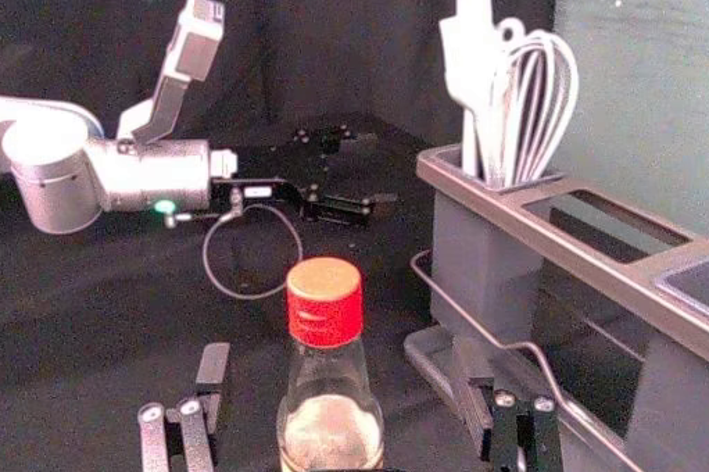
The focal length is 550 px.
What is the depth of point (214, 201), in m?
0.446
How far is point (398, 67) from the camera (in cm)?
94.4
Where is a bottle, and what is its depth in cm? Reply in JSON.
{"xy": [328, 413], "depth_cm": 20.5}
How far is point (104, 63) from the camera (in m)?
0.804
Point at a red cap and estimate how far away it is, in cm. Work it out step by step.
Location: (325, 307)
Edges: (322, 257), (326, 347)
Apparent span = sqrt((326 - 322)^2 + (347 - 257)^2) = 90 px
Real span ≈ 3.5 cm
Depth = focal length * real span / apparent span = 550 * 3.5 / 90 = 21.4 cm
